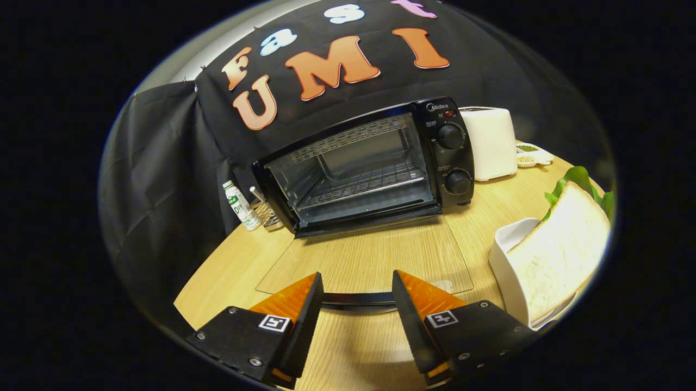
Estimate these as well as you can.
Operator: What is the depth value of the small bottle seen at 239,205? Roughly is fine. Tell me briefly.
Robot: The depth of the small bottle seen at 239,205 is 46 cm.
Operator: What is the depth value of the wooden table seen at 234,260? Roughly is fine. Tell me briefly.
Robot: The depth of the wooden table seen at 234,260 is 36 cm.
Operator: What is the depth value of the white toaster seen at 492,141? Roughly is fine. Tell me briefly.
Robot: The depth of the white toaster seen at 492,141 is 22 cm.
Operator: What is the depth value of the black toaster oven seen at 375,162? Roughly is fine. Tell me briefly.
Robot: The depth of the black toaster oven seen at 375,162 is 43 cm.
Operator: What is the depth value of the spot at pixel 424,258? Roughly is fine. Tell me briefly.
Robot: The depth of the spot at pixel 424,258 is 20 cm.
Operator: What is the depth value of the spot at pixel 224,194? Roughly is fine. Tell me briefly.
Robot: The depth of the spot at pixel 224,194 is 80 cm.
